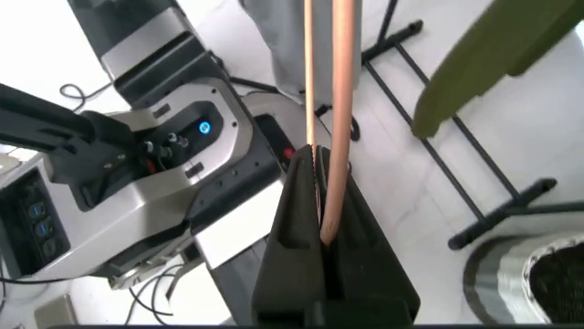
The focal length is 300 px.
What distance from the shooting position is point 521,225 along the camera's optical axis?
0.945 meters

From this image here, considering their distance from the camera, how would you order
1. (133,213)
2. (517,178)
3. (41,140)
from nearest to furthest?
(41,140), (133,213), (517,178)

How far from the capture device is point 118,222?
35.8cm

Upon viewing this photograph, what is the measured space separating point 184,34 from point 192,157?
0.599 ft

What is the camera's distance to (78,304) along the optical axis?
3.348ft

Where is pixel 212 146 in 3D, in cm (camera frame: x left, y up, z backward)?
(10.7, 2.4, -40.3)

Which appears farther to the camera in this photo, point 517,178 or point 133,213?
point 517,178

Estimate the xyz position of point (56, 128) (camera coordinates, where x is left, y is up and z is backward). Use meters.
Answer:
(0.209, 0.032, -0.258)

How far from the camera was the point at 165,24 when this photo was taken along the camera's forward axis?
17.09 inches

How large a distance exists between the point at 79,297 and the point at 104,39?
992mm

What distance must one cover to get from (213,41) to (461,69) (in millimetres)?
970

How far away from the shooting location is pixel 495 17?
0.382m

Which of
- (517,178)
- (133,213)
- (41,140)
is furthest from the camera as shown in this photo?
(517,178)

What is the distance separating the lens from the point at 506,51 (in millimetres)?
443

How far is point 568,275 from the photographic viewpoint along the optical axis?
2.849 ft

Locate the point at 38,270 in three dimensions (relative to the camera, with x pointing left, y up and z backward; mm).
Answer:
(324, -138, -371)

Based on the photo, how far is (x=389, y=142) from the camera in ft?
3.439

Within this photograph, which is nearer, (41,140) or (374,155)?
(41,140)

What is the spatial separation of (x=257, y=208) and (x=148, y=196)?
13.8cm

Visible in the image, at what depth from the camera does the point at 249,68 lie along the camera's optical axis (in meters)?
1.152

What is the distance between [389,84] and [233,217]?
36.37 inches

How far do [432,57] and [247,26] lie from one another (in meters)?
0.734
